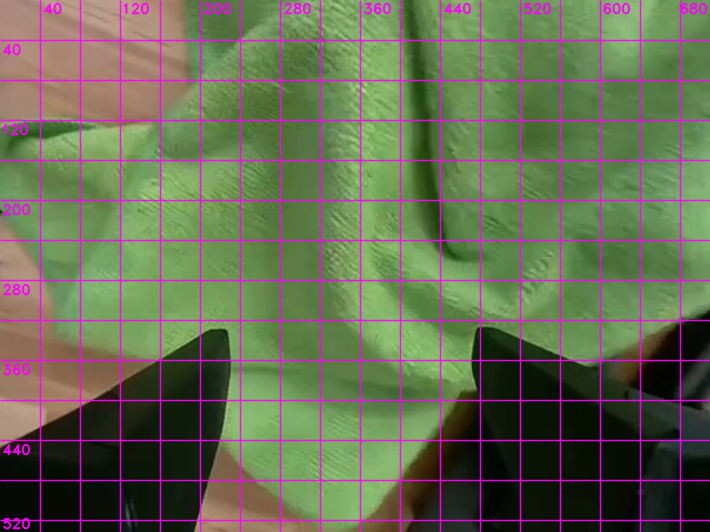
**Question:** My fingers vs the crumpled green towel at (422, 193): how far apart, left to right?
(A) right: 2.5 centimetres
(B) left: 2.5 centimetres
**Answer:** A

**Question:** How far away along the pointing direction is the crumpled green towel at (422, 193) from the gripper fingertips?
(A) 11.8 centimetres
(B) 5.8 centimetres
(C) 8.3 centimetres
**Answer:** B

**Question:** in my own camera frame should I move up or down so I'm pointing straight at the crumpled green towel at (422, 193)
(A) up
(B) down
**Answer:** A

